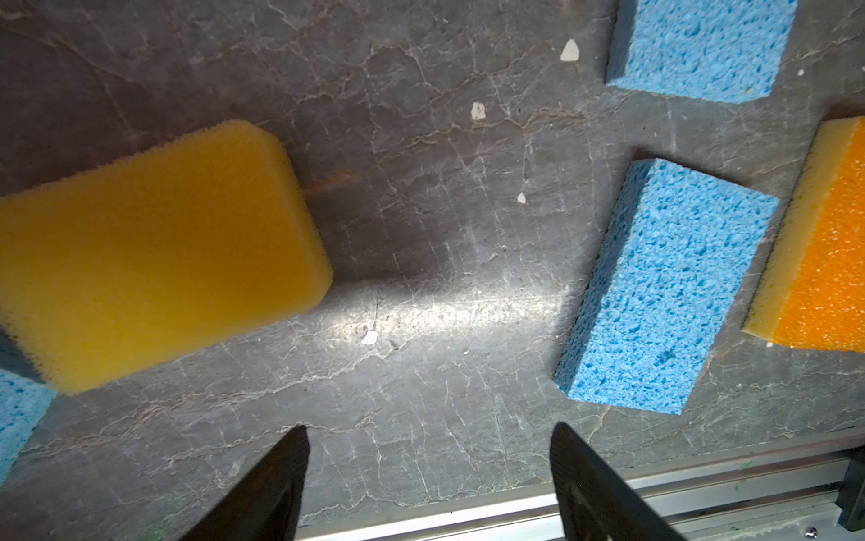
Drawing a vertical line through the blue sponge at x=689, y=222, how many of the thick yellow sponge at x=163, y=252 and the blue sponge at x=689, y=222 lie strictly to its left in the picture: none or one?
one
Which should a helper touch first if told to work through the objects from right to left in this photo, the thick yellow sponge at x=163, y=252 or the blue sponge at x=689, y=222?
the blue sponge
